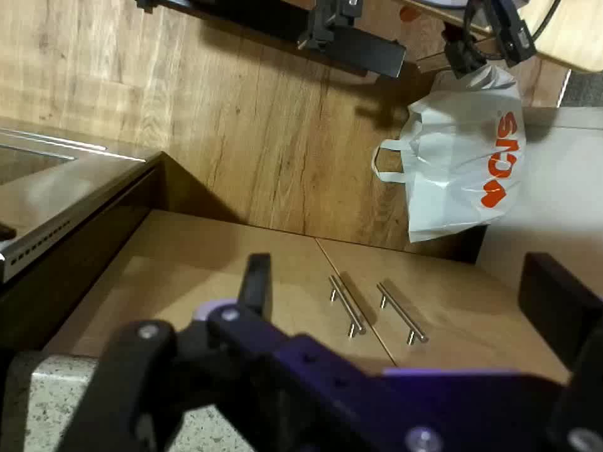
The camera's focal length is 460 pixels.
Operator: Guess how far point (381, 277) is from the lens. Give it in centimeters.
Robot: roughly 99.9 cm
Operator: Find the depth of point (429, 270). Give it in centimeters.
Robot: roughly 114.4 cm
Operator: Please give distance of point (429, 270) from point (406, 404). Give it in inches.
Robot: roughly 43.9 in
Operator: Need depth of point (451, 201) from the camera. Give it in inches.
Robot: roughly 46.3 in
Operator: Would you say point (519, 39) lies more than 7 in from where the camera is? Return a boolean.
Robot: true
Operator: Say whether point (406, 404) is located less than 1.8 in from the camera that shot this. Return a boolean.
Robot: false
